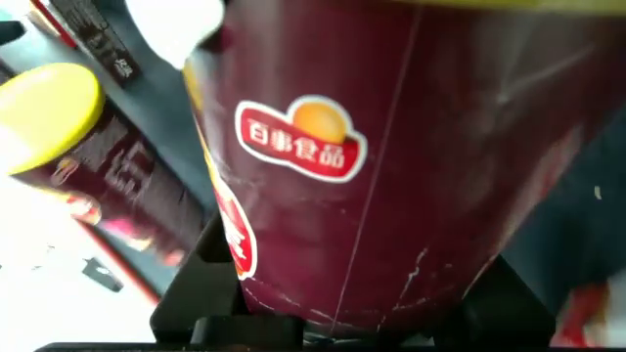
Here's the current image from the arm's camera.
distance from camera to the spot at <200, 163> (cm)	40.9
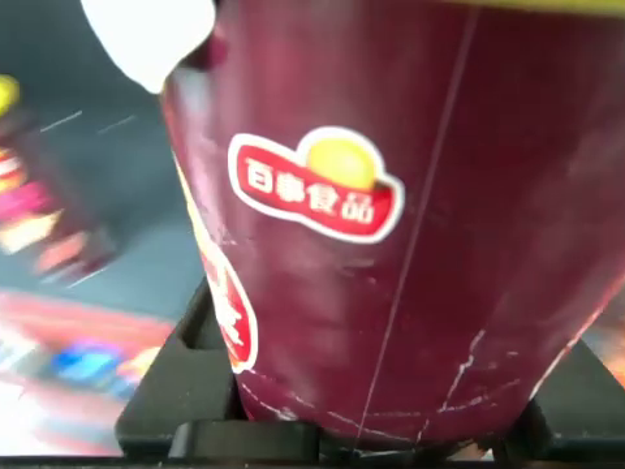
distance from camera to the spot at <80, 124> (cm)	66.3
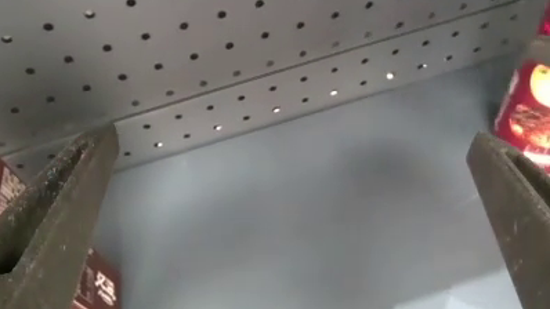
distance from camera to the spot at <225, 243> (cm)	31.7
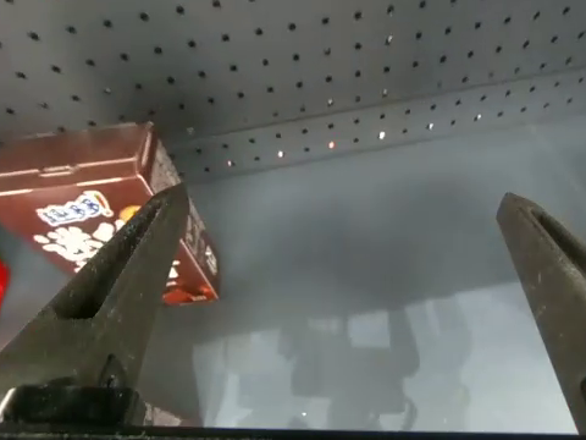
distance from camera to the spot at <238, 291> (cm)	32.7
